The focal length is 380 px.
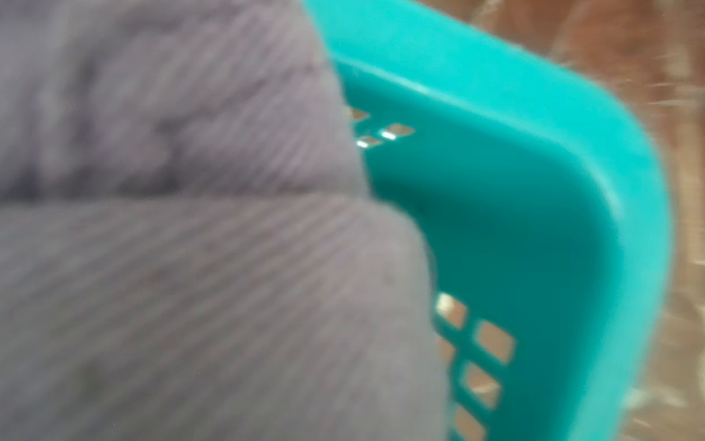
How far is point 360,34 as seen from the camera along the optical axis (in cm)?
6.0

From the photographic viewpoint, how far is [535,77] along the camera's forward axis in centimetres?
6.9

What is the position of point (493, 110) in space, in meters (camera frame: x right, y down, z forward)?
(0.024, -0.018, 0.067)

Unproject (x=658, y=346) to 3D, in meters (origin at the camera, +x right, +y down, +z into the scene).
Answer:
(0.166, 0.062, 0.247)

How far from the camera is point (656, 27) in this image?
0.227m

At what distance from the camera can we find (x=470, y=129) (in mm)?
70

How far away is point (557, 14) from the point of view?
211 millimetres

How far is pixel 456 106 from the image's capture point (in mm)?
66

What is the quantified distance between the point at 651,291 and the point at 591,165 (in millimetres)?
26

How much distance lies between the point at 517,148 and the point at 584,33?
7.50 inches

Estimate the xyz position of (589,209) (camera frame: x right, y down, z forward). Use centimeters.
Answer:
(4.3, -0.3, 7.7)

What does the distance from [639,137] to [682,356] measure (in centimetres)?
23.3

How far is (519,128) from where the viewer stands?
0.069 meters

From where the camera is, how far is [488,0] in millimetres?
200

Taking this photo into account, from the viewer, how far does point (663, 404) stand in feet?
0.823
